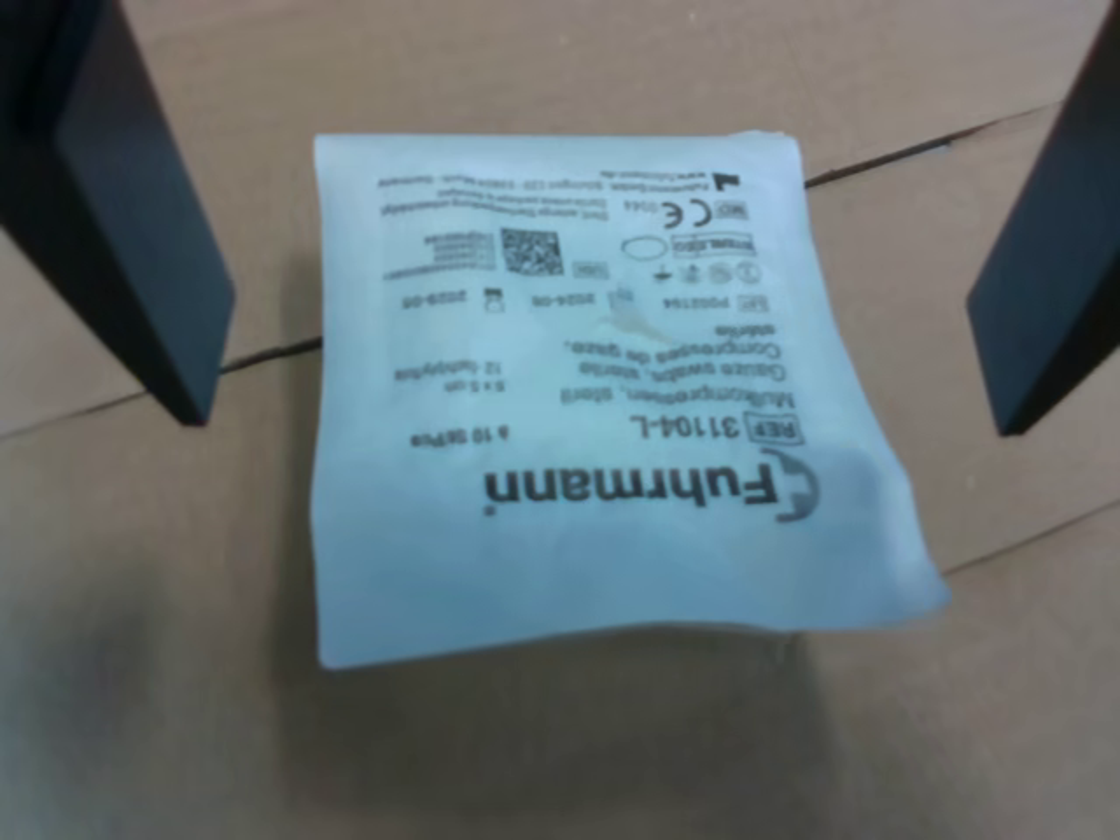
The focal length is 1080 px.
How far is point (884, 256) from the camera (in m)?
0.19
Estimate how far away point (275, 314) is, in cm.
17.3
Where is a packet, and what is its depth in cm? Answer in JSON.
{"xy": [597, 420], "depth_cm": 13.4}
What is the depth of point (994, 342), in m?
0.12
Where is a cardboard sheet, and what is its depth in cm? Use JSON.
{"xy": [868, 79], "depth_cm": 21.2}
